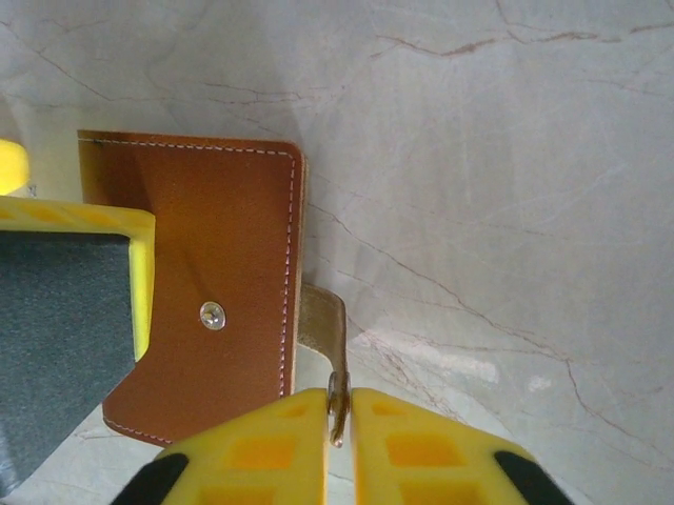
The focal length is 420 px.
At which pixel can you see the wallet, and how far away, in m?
(221, 262), 0.120 m

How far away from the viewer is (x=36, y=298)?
73mm

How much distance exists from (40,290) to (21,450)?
0.115 ft

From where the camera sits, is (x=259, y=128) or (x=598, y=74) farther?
(x=259, y=128)

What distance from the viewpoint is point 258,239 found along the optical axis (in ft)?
0.380

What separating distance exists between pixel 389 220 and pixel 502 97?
44 mm

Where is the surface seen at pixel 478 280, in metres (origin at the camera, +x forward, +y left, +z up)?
(0.118, -0.042, -0.008)

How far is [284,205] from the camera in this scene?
0.366ft

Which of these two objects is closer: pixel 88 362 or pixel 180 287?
pixel 88 362

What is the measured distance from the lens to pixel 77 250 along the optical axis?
78 millimetres

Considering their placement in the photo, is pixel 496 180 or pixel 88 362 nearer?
pixel 88 362

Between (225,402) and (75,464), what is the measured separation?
110 millimetres

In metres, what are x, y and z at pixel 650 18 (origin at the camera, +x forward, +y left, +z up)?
(0.093, -0.072, 0.054)

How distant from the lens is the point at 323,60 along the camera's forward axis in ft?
0.376

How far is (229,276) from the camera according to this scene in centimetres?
12.1

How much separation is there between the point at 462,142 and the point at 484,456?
0.078 meters

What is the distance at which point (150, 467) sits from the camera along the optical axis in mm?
61

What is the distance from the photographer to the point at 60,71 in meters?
0.138
